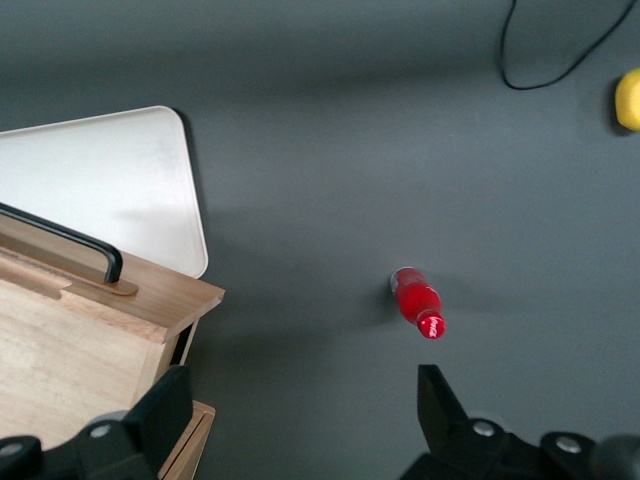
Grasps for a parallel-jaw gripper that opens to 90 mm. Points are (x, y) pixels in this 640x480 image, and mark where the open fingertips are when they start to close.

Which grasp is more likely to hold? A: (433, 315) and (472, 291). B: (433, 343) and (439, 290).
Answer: B

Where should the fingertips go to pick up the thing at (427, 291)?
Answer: [[405, 324], [445, 301]]

